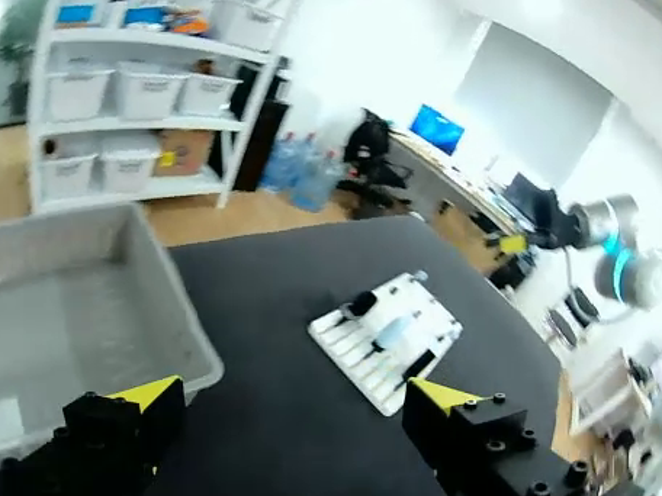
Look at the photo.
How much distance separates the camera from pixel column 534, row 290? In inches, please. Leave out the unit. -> 94.2
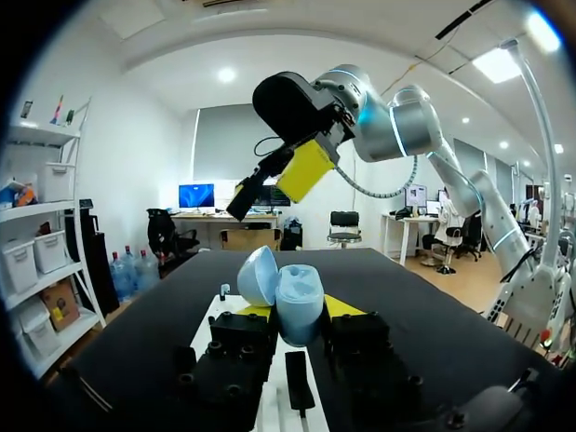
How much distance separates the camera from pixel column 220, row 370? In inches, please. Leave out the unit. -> 2.1
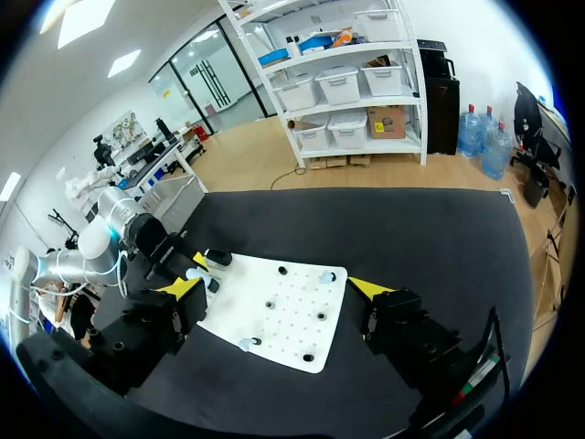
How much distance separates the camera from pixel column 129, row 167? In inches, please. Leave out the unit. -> 67.3
